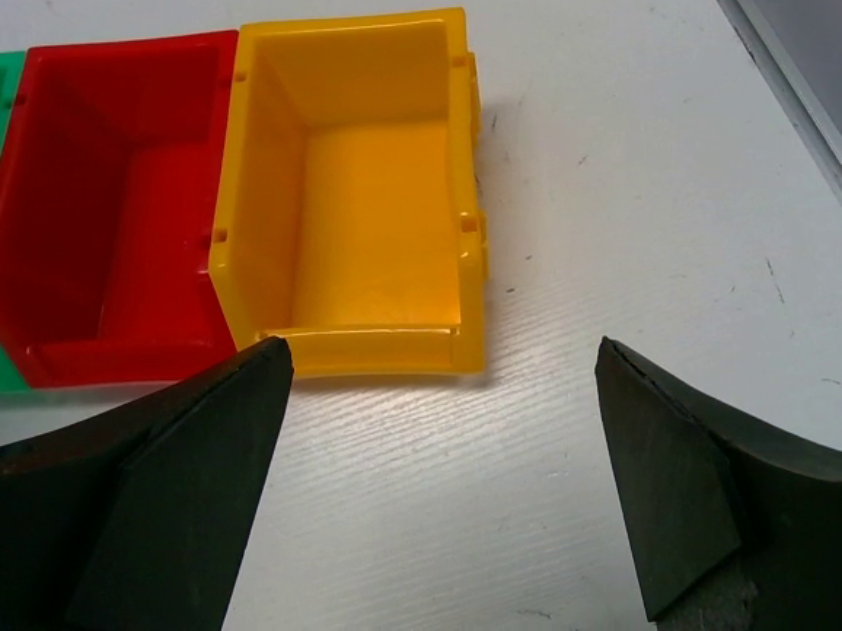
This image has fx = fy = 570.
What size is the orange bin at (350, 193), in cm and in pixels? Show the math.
Real size: about 18.3 cm
Opposite edges: (338, 19), (352, 376)
Size in pixels = sqrt((352 - 338)^2 + (376 - 19)^2) = 357 px
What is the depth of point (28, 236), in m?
0.29
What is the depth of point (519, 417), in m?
0.30
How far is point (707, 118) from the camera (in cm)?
34.3
